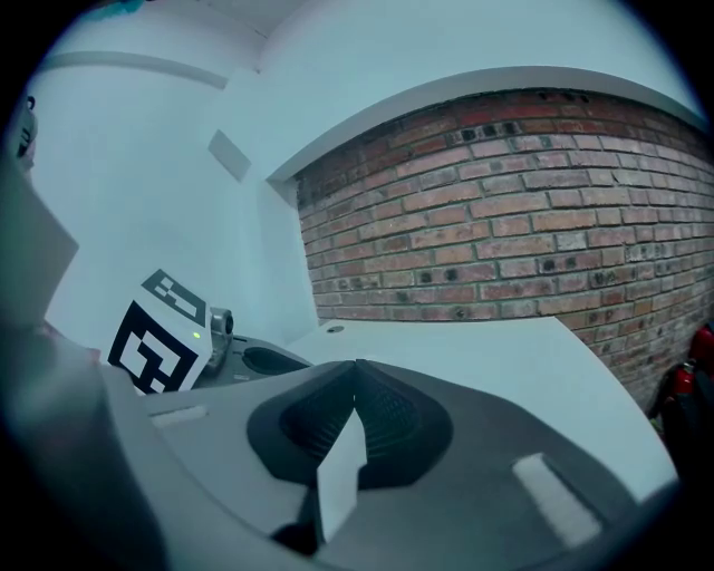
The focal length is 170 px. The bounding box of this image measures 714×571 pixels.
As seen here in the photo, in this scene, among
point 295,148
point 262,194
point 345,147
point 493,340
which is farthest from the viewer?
point 262,194

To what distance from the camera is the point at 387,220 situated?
1.765ft

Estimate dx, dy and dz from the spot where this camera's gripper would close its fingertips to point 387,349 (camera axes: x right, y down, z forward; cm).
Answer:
(8.8, 12.3, 31.9)

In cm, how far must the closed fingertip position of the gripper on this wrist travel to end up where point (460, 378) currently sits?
27.8

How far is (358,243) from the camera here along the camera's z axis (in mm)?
609

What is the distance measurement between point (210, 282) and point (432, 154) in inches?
36.13

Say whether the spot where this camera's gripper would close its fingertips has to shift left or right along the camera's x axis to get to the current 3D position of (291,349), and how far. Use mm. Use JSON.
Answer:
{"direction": "left", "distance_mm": 208}

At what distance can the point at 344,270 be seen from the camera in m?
0.665

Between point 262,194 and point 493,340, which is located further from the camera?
point 262,194

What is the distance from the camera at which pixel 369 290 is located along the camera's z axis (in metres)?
0.620

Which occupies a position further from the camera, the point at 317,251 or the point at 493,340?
the point at 317,251

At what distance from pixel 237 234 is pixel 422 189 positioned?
2.493ft

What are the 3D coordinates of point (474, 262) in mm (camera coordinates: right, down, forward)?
(337, -59, 425)

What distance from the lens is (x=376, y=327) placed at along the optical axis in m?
0.578

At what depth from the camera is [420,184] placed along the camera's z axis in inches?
18.19

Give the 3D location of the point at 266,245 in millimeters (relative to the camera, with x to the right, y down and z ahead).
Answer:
(-365, -149, 620)

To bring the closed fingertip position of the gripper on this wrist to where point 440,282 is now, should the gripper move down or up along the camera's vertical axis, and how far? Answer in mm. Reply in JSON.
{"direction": "up", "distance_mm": 54}

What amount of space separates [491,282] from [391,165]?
48.4 centimetres

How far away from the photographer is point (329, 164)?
60.8 cm

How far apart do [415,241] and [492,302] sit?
0.298 metres

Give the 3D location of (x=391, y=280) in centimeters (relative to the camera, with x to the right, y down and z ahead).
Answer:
(11.6, -0.9, 57.0)

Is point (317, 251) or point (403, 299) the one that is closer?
point (403, 299)

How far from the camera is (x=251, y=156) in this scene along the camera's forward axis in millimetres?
555

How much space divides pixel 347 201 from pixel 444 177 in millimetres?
347

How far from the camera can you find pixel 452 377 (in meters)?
0.268

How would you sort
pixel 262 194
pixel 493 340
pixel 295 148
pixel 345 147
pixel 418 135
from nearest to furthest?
pixel 493 340 → pixel 418 135 → pixel 295 148 → pixel 345 147 → pixel 262 194

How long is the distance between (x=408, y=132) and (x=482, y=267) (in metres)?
0.492
